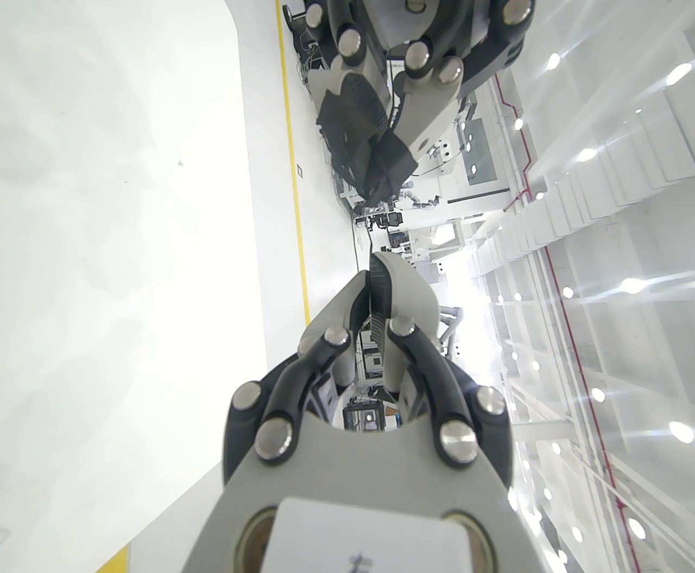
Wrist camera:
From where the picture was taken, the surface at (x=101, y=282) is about 11 in away.
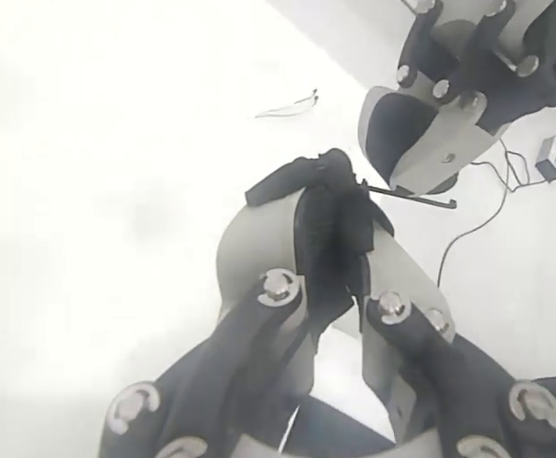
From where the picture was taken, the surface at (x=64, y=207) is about 14 in away.
